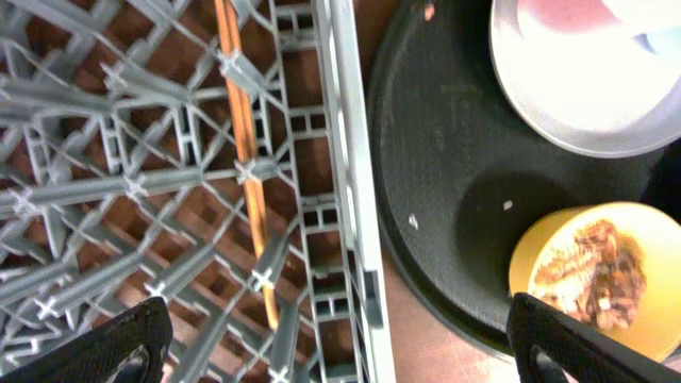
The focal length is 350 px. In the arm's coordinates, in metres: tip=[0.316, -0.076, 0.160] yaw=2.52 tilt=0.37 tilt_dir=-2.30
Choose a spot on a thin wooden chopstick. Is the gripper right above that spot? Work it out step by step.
Thin wooden chopstick: at (228, 21)
Going straight down, the gripper lands at: (330, 219)
Offset right in the image: about -0.066 m
Offset up in the image: about 0.130 m
Image right, in the arm's axes = (cos(yaw), sin(yaw)) = (cos(2.52), sin(2.52)) = (-0.813, 0.582)
Image up, in the arm's axes = (-sin(yaw), cos(yaw)) = (-0.582, -0.813)
Move = offset right * image right + offset up * image up = -0.066 * (-0.813, 0.582) + 0.130 * (-0.582, -0.813) = (-0.022, -0.144) m
Target = tip + move = (0.316, -0.076) + (-0.022, -0.144) = (0.294, -0.220) m
Distance to move = sqrt((-0.022)^2 + (-0.144)^2) = 0.146 m
Lined up (within 0.02 m)? 0.146 >= 0.02, so no
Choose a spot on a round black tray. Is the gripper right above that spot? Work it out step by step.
Round black tray: at (474, 177)
Going straight down, the gripper lands at: (330, 219)
Offset right in the image: about 0.111 m
Offset up in the image: about 0.031 m
Image right, in the arm's axes = (cos(yaw), sin(yaw)) = (cos(2.52), sin(2.52)) = (-0.813, 0.582)
Image up, in the arm's axes = (-sin(yaw), cos(yaw)) = (-0.582, -0.813)
Move = offset right * image right + offset up * image up = 0.111 * (-0.813, 0.582) + 0.031 * (-0.582, -0.813) = (-0.108, 0.039) m
Target = tip + move = (0.316, -0.076) + (-0.108, 0.039) = (0.208, -0.037) m
Distance to move = sqrt((-0.108)^2 + 0.039^2) = 0.115 m
Lined up (within 0.02 m)? 0.115 >= 0.02, so no
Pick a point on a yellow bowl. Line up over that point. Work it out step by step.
Yellow bowl: at (644, 223)
Going straight down, the gripper lands at: (330, 219)
Offset right in the image: about 0.221 m
Offset up in the image: about 0.000 m
Image right, in the arm's axes = (cos(yaw), sin(yaw)) = (cos(2.52), sin(2.52)) = (-0.813, 0.582)
Image up, in the arm's axes = (-sin(yaw), cos(yaw)) = (-0.582, -0.813)
Move = offset right * image right + offset up * image up = 0.221 * (-0.813, 0.582) + 0.000 * (-0.582, -0.813) = (-0.180, 0.129) m
Target = tip + move = (0.316, -0.076) + (-0.180, 0.129) = (0.136, 0.053) m
Distance to move = sqrt((-0.180)^2 + 0.129^2) = 0.221 m
Lined up to begin with (within 0.02 m)? 0.221 >= 0.02, so no
